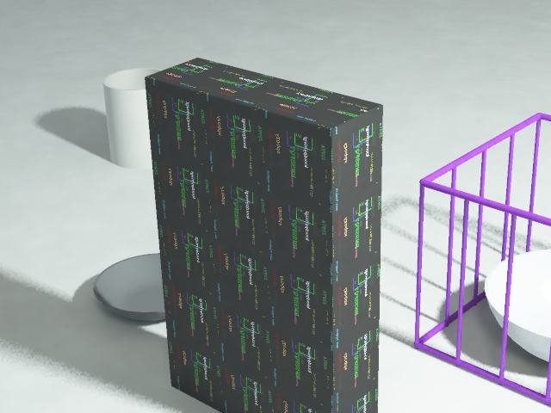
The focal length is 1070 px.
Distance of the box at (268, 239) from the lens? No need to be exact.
I'd say 81 cm.

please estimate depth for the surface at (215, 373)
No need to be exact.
Approximately 91 cm.

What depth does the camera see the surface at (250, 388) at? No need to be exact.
The surface at (250, 388) sits about 89 cm away.

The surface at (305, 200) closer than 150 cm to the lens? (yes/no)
Yes

